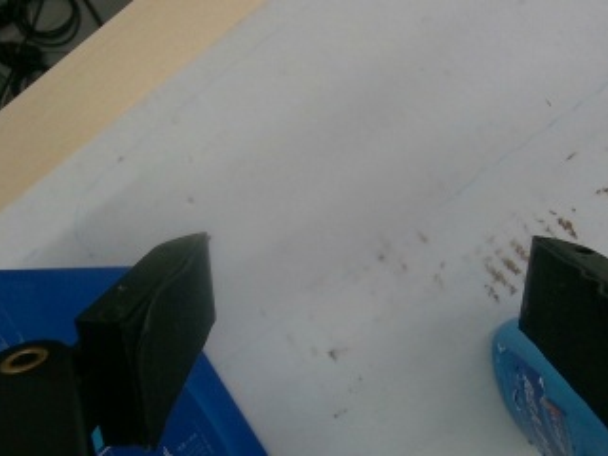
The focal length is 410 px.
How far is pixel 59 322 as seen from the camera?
0.207 m

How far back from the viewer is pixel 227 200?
1.027 ft

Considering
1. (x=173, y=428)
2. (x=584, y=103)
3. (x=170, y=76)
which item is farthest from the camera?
(x=170, y=76)

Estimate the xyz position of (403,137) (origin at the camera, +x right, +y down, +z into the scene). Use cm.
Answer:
(7.1, -6.4, 29.1)

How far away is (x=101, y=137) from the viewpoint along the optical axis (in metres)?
0.337

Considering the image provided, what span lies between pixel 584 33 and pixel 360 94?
15.8 centimetres

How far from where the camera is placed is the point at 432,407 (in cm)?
27.5

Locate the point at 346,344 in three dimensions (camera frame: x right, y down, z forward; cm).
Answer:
(3.0, 8.2, 28.8)

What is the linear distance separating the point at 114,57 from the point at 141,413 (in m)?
0.346

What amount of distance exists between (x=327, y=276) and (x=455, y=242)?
0.092 metres

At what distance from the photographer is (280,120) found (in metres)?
0.309

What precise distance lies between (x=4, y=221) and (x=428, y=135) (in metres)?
0.343

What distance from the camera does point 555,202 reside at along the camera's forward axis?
268 millimetres

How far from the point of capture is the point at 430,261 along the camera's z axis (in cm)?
28.1

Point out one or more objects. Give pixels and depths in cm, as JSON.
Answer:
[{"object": "bottle", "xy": [531, 403], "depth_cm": 20.3}]

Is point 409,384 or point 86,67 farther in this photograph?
point 86,67

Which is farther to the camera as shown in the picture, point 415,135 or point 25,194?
point 25,194

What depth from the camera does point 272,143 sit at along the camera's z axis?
30.9 centimetres
